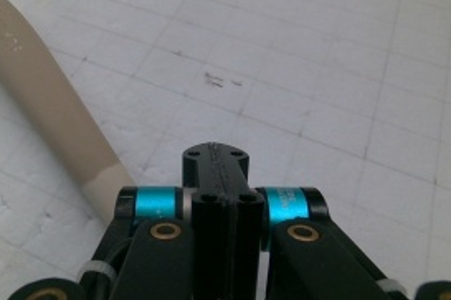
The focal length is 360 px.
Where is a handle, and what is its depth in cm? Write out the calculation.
Location: (42, 98)
Edges: (25, 112), (68, 82)
Size in the image = sqrt((68 - 25)**2 + (112 - 82)**2) = 52 px
Physical size ~ 2.0 cm
Distance from the camera = focal length * physical size / size in the image = 360 * 2.0 / 52 = 13.8 cm
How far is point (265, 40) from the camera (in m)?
0.16
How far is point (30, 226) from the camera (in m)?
0.12
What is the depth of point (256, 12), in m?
0.17
